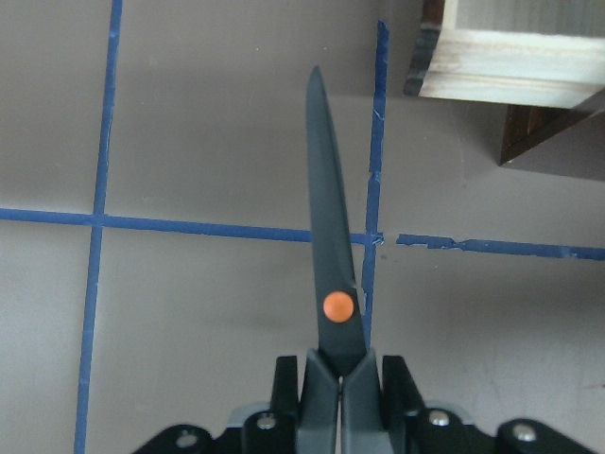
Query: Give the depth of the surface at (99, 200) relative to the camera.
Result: Around 39.1 centimeters
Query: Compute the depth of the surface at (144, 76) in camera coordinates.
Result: Around 39.4 centimeters
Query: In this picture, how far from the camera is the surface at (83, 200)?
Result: Around 39.3 centimeters
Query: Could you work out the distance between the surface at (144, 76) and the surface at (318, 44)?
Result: Around 15.9 centimeters
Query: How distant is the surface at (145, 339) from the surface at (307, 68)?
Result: Around 27.6 centimeters
